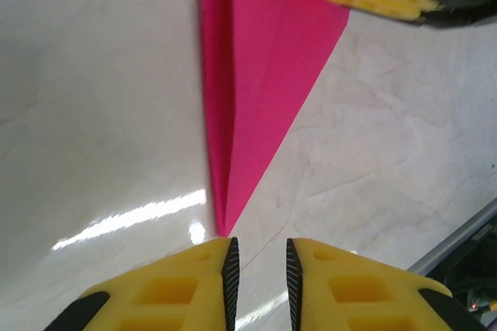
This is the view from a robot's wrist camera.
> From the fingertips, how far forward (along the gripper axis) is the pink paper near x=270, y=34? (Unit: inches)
Approx. 3.3 inches
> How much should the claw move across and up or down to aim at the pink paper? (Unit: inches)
Right 0.2 inches and up 1.7 inches
